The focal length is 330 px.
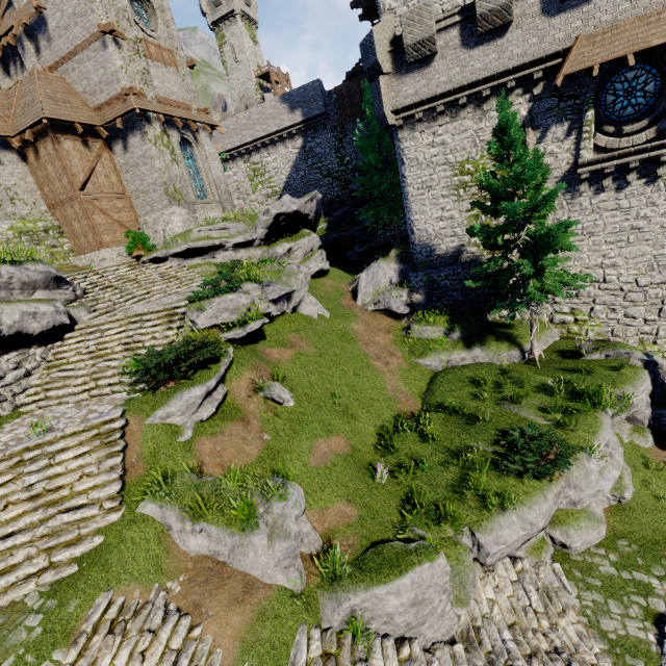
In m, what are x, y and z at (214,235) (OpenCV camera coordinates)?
(-7.28, -6.00, 20.53)

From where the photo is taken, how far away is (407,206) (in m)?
18.5

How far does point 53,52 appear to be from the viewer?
1881cm

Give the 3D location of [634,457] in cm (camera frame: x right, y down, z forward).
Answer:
(1089, 450, 1204)

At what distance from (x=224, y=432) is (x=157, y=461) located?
1.84 metres

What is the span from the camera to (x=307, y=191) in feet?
109

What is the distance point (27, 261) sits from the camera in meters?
12.2

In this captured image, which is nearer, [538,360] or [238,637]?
[238,637]

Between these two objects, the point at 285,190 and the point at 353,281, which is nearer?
the point at 353,281

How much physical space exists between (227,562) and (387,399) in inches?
339

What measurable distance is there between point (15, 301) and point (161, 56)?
18.0 meters

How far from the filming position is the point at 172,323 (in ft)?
39.0

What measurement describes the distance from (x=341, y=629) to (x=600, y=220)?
18.9 meters

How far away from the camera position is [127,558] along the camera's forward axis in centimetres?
669

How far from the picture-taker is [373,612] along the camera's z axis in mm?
7344

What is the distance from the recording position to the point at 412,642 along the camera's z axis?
7371 millimetres

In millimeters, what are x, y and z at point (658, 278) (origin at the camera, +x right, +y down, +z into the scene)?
(15121, -2540, 15484)

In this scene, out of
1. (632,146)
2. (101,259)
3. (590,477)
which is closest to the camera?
(590,477)

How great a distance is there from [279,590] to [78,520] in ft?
15.2

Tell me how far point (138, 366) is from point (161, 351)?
738 millimetres

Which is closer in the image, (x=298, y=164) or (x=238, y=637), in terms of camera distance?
(x=238, y=637)

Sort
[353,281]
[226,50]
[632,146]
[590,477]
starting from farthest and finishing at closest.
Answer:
[226,50] → [353,281] → [632,146] → [590,477]

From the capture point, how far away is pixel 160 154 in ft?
63.8
